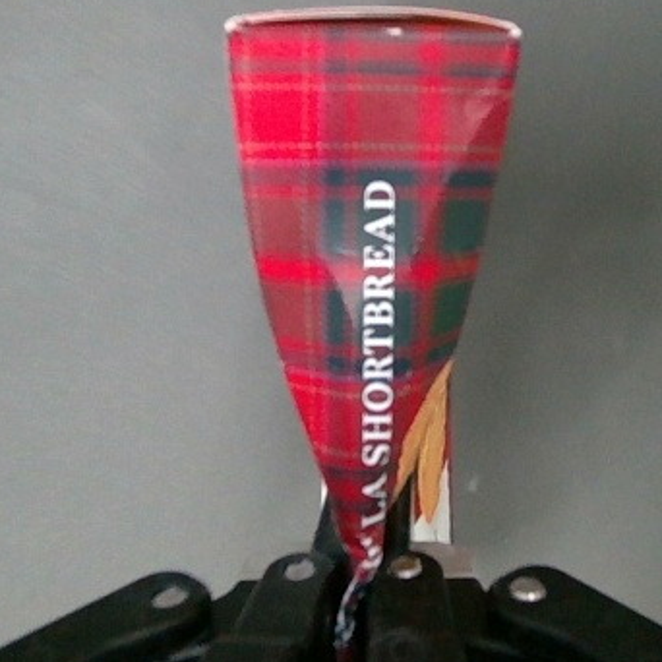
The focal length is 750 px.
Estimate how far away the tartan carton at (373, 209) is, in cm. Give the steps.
Physical span ≈ 8.6 cm
Opposite edges: (373, 12), (373, 573)
Span in the image = 573 - 12 = 561 px
Distance from the camera = focal length × physical span / span in the image = 750 × 8.6 / 561 = 11.5 cm
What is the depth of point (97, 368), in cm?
26.8
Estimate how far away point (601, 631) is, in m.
0.098
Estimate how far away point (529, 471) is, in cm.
30.7
